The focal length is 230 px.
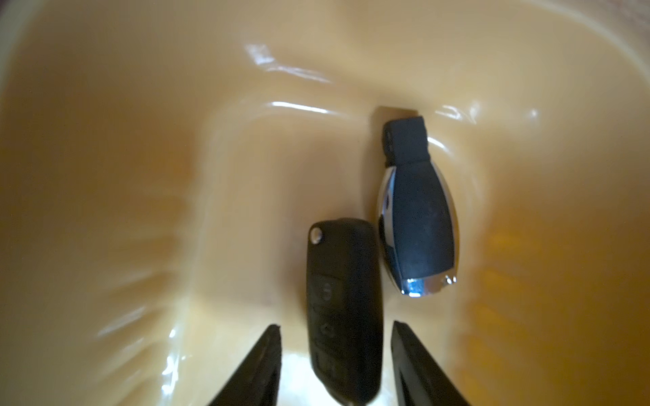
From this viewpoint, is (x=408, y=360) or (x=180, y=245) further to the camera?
(x=180, y=245)

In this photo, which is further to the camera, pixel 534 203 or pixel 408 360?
pixel 534 203

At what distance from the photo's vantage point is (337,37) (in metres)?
0.08

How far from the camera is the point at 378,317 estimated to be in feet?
0.28

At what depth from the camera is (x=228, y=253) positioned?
0.11m

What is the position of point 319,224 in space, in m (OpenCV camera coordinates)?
(-0.006, 0.007, 0.097)

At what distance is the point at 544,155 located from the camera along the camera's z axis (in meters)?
0.09

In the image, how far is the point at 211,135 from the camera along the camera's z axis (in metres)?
0.10

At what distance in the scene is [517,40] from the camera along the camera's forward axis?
6.9 centimetres

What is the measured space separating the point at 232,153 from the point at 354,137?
5.8cm

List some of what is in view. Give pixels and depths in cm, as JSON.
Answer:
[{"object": "chrome-edged car key", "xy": [418, 224], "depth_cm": 9.9}, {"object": "black flip car key", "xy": [343, 298], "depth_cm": 8.4}, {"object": "box floor", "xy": [247, 203], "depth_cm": 10.8}]

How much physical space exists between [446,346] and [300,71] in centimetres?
14.1

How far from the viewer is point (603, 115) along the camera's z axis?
69 millimetres

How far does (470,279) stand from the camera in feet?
0.38

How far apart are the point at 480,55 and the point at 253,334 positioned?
14.0cm

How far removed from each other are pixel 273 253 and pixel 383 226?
5.3cm

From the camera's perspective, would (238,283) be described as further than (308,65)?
Yes

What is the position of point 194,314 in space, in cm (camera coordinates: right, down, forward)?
(-6.5, 4.8, 10.6)
